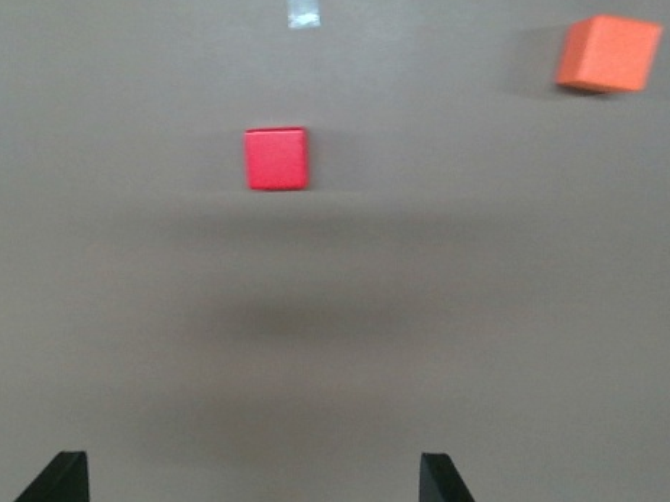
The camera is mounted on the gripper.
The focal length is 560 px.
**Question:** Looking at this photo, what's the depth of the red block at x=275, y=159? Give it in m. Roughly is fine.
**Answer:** 0.46 m

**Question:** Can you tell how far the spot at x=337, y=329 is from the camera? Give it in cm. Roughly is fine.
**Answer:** 55 cm

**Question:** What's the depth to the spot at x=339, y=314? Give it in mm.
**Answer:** 545 mm

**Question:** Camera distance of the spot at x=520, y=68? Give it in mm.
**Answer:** 489 mm

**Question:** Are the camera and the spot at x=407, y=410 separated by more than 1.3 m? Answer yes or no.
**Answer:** no

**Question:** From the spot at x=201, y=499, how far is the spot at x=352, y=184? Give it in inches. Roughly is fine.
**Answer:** 15 in

